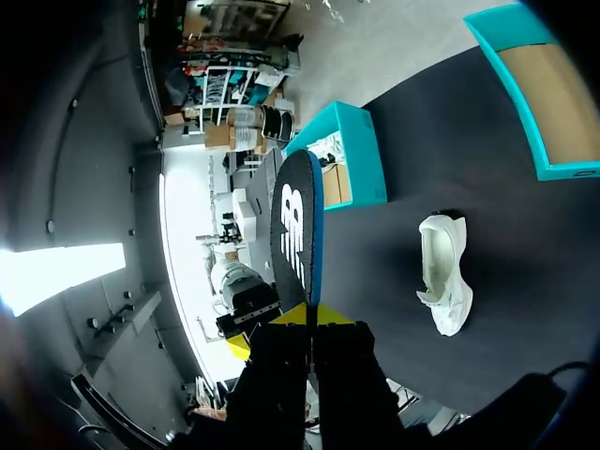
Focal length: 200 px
the spot at column 402, row 317 depth (from camera) (inches):
20.4
the shoe at column 445, row 272 depth estimate (inches):
13.2
which farther the spot at column 390, row 296 or the spot at column 350, row 284:
spot at column 350, row 284
range to the spot at column 184, row 349 (inches):
143.6
the spot at column 203, row 171 camera range (inches):
157.6
depth to the spot at column 197, row 143 (inches):
151.9
